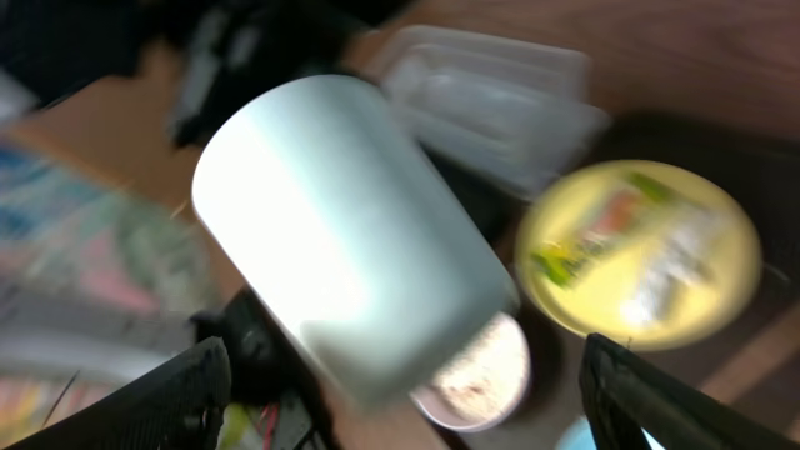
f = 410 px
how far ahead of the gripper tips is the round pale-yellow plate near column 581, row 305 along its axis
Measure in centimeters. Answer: 24.7 centimeters.
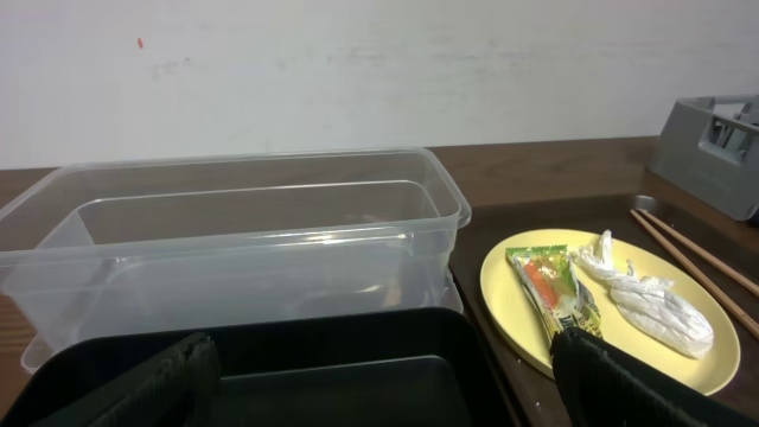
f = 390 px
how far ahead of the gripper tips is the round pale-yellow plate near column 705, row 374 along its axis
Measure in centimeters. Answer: 11.7 centimeters.
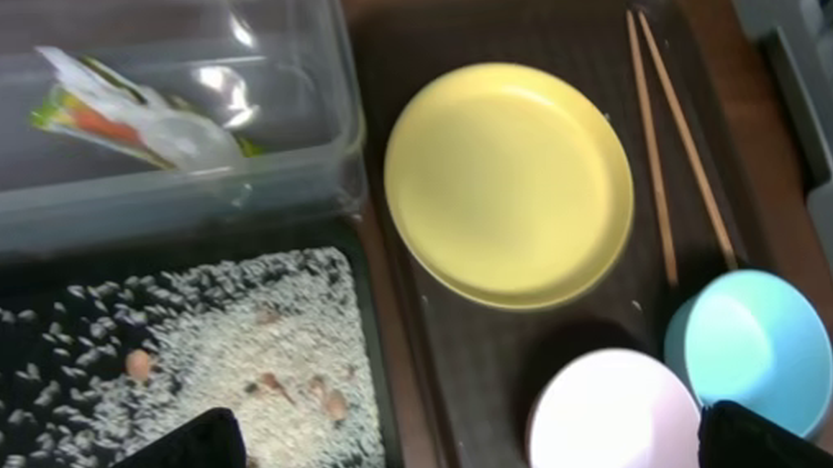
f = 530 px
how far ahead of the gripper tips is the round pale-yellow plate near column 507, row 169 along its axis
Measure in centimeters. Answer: 31.7 centimeters.
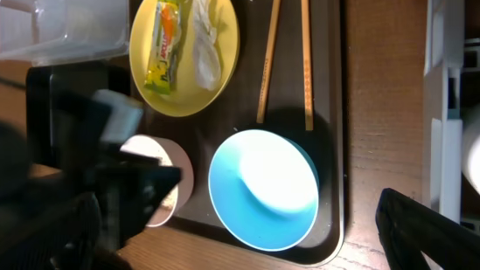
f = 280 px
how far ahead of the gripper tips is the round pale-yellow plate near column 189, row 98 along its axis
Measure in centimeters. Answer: 27.9 centimeters.
